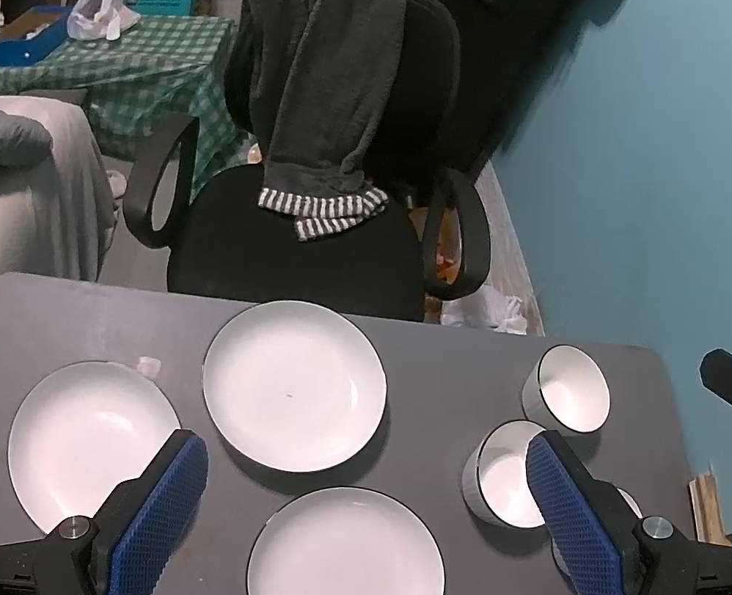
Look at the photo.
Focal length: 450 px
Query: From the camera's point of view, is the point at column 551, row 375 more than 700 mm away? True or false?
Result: false
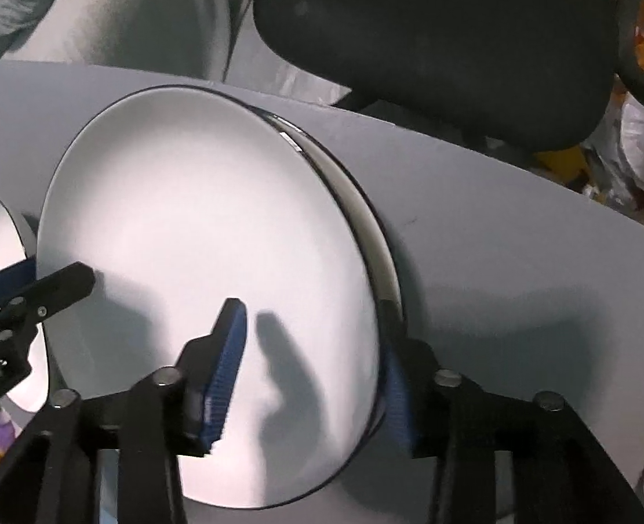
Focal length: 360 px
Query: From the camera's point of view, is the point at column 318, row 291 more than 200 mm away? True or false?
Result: false
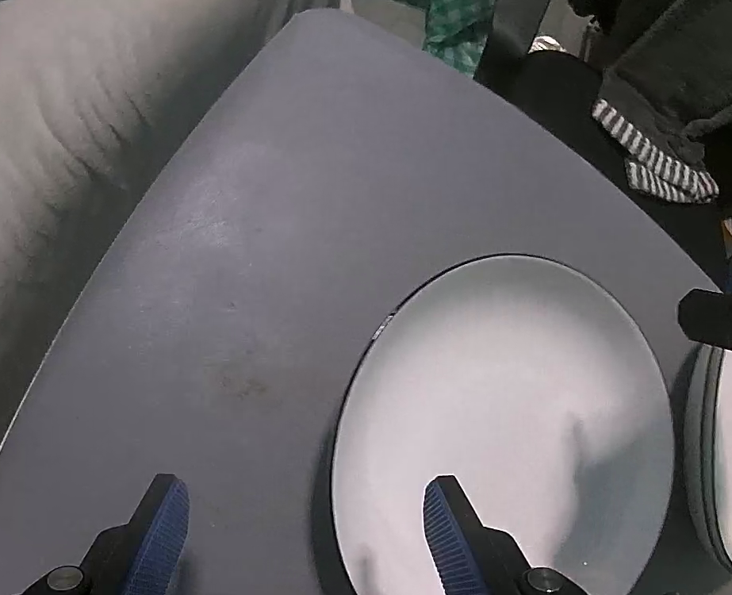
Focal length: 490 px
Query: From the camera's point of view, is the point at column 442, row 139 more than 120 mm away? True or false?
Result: true
